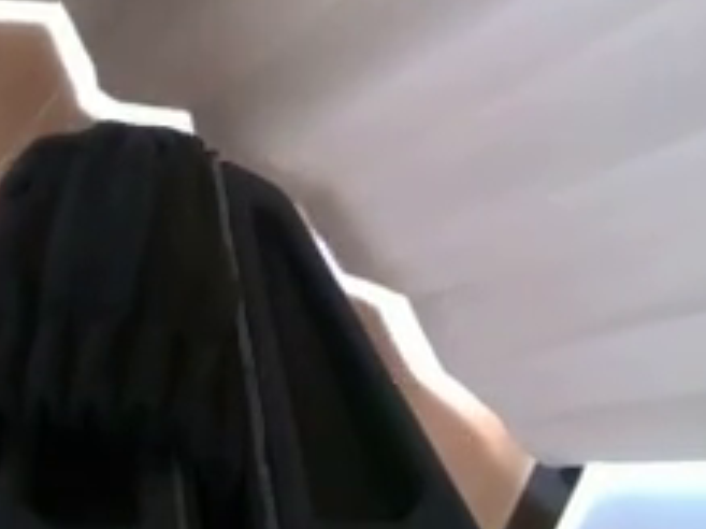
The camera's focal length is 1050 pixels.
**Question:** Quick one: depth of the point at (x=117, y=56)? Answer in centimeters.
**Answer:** 121

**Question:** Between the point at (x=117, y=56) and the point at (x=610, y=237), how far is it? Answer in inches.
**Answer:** 23

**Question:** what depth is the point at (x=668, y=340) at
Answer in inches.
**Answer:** 47

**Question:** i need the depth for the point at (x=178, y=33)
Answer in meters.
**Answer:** 1.12

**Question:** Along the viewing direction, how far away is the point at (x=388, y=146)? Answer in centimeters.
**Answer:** 113

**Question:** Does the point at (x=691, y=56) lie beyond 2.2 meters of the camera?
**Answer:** No.

